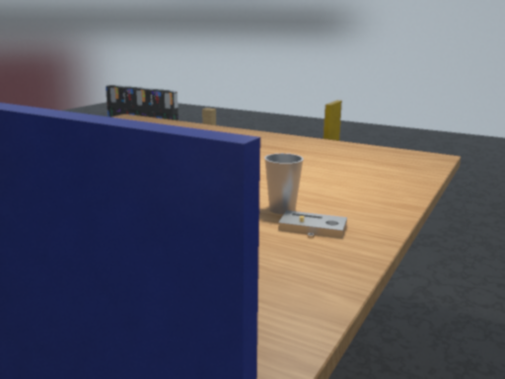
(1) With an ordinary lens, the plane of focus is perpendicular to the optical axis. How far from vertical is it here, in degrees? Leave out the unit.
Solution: 19
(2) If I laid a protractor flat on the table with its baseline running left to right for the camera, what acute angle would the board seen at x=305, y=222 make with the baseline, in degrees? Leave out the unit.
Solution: 17
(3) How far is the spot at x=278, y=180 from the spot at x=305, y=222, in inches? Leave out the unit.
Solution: 4
